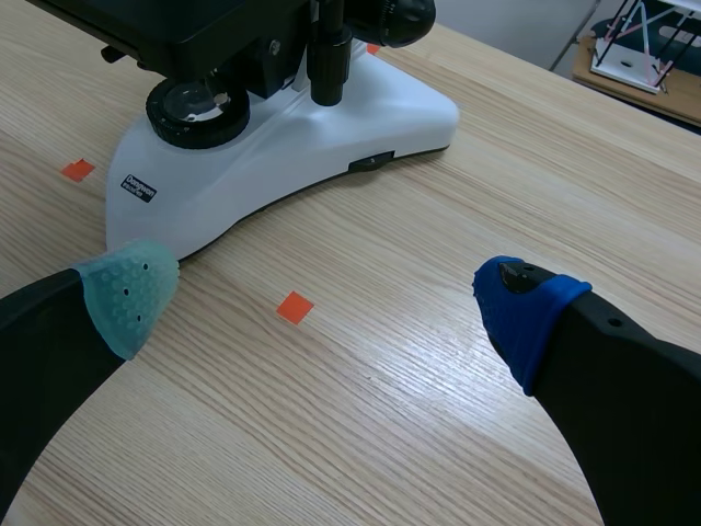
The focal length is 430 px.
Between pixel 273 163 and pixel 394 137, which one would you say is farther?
pixel 394 137

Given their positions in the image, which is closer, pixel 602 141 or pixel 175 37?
pixel 175 37

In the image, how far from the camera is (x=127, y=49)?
16.1 cm

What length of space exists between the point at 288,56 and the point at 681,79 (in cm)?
111.1

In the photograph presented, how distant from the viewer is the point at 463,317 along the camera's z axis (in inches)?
12.41

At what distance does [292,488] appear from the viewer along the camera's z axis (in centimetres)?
24.7

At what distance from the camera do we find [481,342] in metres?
0.31

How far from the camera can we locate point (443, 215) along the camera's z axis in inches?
14.22

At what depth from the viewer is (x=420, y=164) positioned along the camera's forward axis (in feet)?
1.27

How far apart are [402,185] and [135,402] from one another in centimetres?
25.8

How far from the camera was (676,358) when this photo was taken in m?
0.07

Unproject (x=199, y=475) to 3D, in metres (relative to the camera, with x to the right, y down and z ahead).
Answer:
(-0.091, 0.124, 0.246)

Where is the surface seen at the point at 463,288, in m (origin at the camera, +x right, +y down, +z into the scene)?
(0.081, 0.021, 0.328)

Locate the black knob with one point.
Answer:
[397,14]

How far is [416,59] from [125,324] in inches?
17.79

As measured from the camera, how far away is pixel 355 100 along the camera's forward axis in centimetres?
33.5

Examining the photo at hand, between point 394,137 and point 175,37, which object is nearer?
point 175,37

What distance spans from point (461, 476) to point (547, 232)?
0.688 feet
